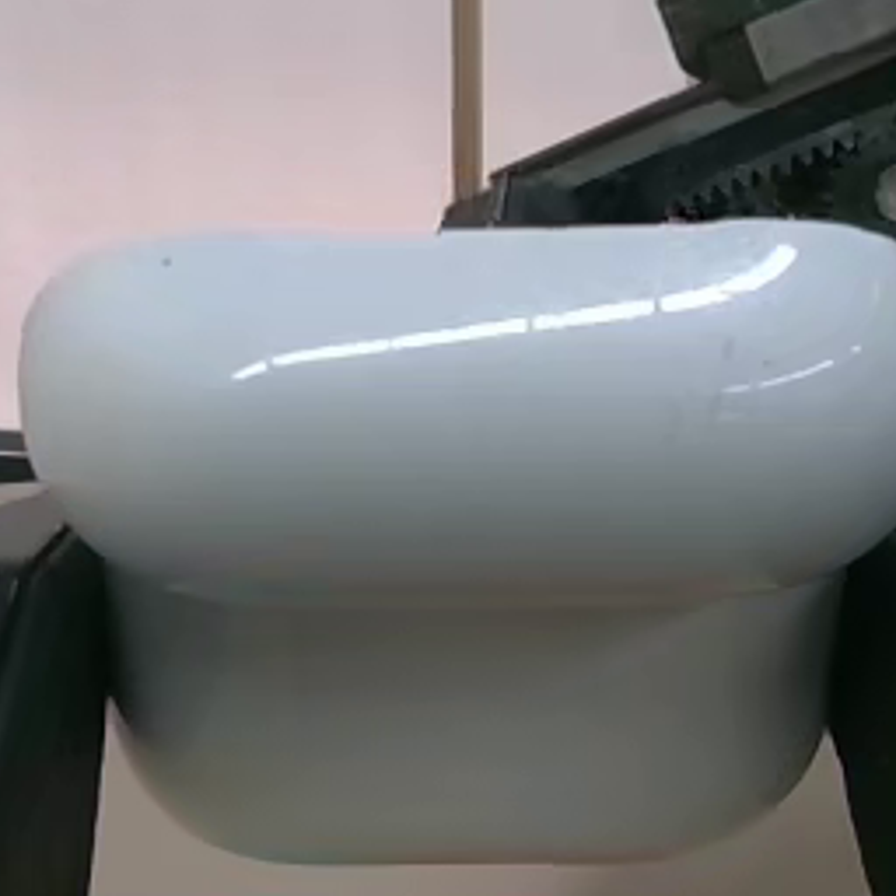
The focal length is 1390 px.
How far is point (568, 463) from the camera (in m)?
0.075
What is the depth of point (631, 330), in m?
0.075
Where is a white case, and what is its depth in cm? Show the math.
Pixel: (484, 519)
Edges: (104, 557), (884, 537)
Size in pixels = sqrt((884 - 104)^2 + (557 - 537)^2) = 780 px
True size: about 4.5 cm
Depth = focal length * true size / size in pixels = 1390 * 4.5 / 780 = 8.0 cm
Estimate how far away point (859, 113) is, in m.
0.144
